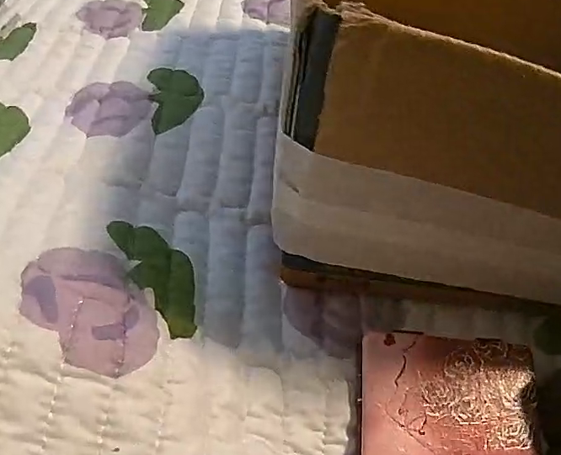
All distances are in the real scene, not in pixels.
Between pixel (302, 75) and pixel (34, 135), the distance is 5.4 inches.
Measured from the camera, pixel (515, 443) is 6.3 inches away.
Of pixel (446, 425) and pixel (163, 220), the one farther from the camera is pixel (163, 220).
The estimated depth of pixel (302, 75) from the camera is 4.7 inches.
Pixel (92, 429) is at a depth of 4.7 inches.
